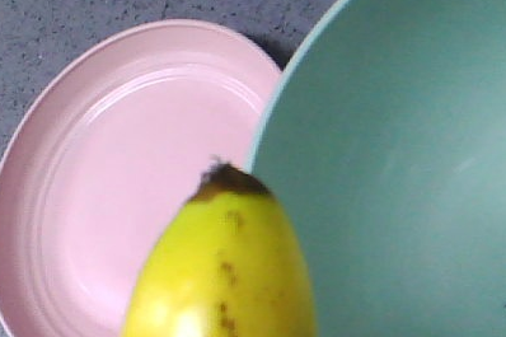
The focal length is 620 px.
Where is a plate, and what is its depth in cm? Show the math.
Pixel: (115, 144)
Endpoints: (5, 329), (215, 26)
Span in the image = sqrt((215 - 5)**2 + (329 - 26)**2) = 369 px
Real span ~ 19.5 cm
Distance from the camera = focal length * real span / span in the image = 620 * 19.5 / 369 = 32.8 cm
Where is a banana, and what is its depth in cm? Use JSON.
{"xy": [219, 332], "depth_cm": 9.8}
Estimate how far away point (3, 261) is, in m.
0.366
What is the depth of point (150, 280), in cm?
10.7
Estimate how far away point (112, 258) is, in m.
0.338
